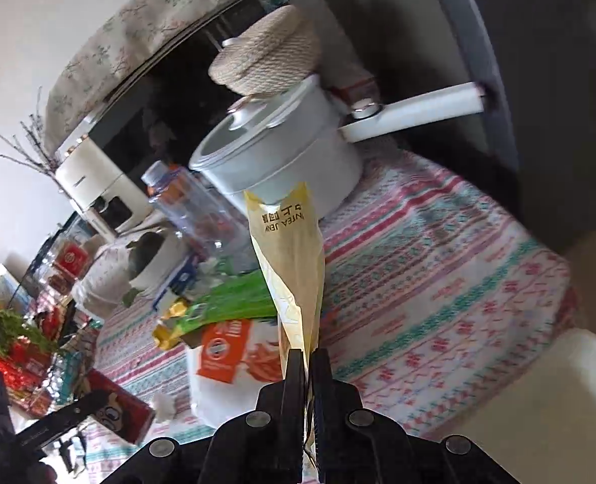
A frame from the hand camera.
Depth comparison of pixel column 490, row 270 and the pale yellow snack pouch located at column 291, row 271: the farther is pixel column 490, row 270.
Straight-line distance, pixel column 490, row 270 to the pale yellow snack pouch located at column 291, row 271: 23.3 centimetres.
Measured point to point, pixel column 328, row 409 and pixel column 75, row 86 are 68.6 centimetres apart.
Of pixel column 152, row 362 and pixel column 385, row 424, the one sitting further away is pixel column 152, row 362.
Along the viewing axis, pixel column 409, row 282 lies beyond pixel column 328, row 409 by 23.4 centimetres.
